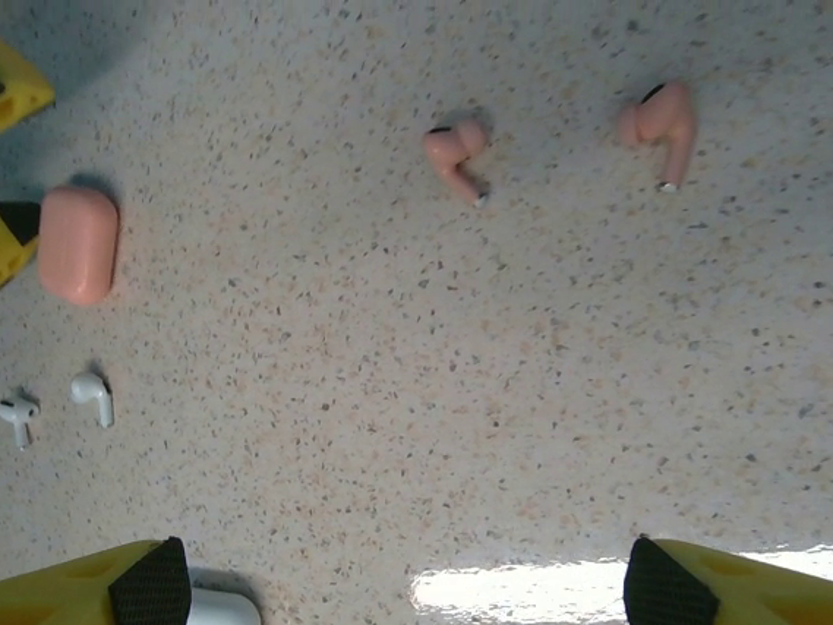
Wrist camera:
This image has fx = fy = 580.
Image-space vertical direction of the pink charging case near <78, 234> relative to the pink earbud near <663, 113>: up or down?

Down

Taking the pink charging case near <78, 234> as the fixed target, in which direction, right or left, must the pink earbud travel within the frame?

Left

The pink earbud is staying where it is; to get the pink charging case near <78, 234> there, must it go farther from the camera or closer to it?

Closer

